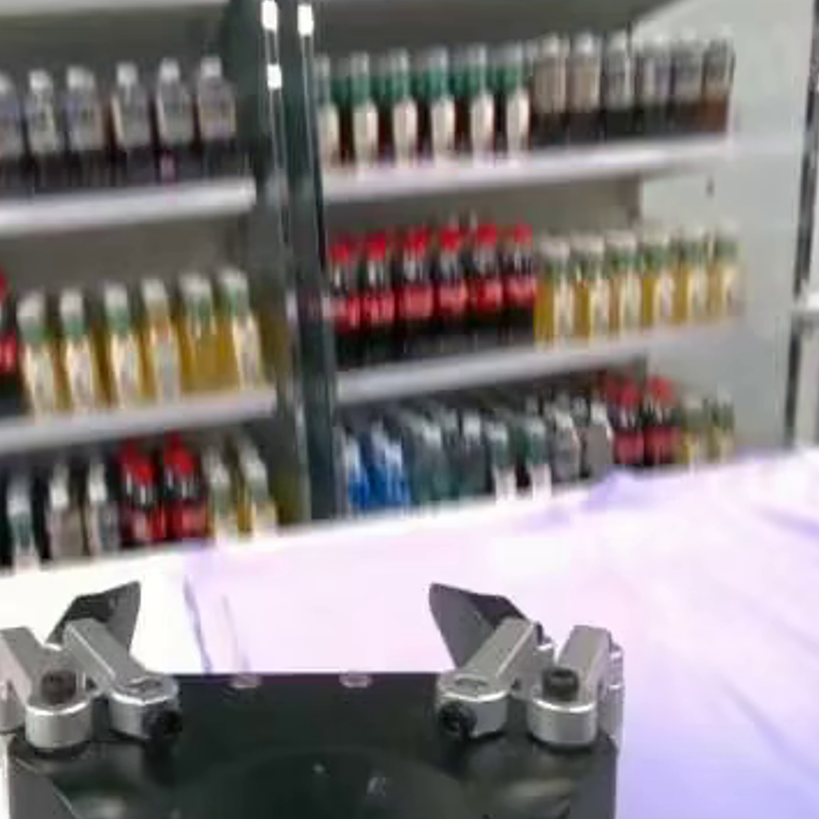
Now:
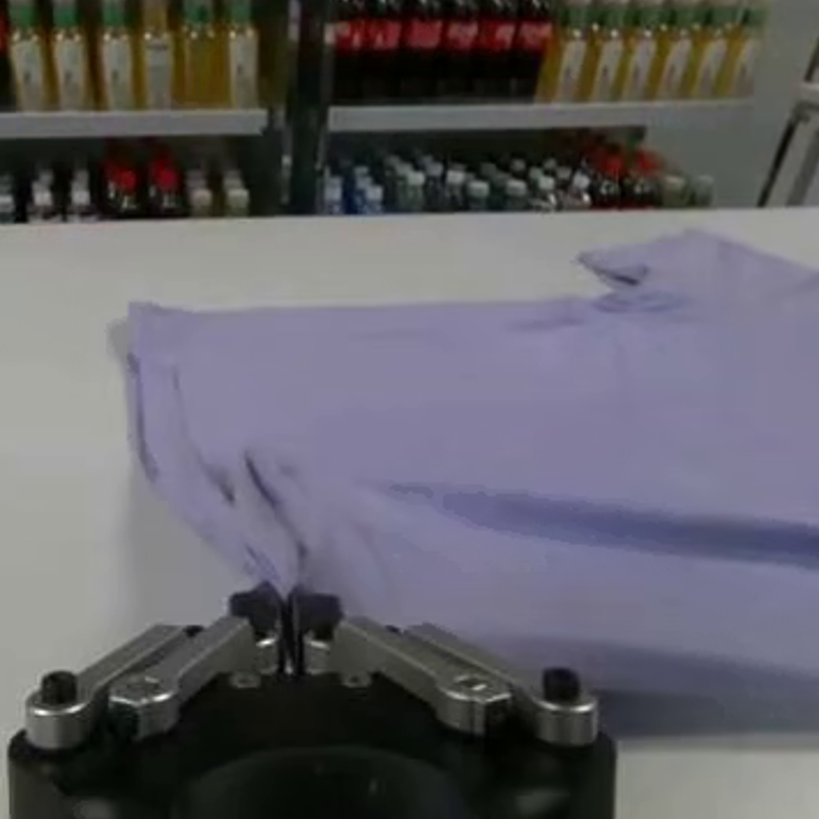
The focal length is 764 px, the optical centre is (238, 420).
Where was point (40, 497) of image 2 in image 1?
out of view
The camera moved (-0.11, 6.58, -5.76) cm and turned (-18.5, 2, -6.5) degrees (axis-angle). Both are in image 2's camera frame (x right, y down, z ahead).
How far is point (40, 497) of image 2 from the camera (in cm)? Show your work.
Match in image 1: out of view, so can't triangulate
Depth ≈ 34.0 cm
